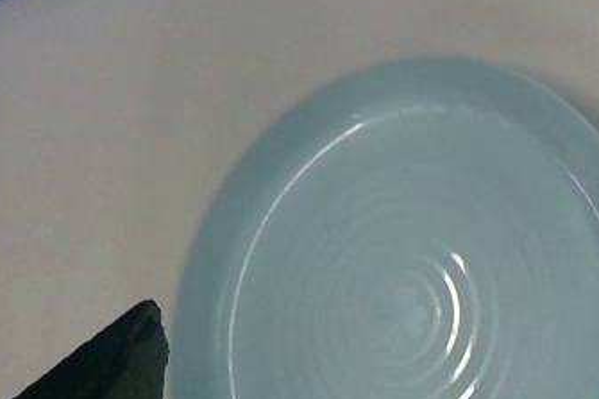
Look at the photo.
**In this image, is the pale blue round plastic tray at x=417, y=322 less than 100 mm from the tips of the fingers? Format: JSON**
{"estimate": false}

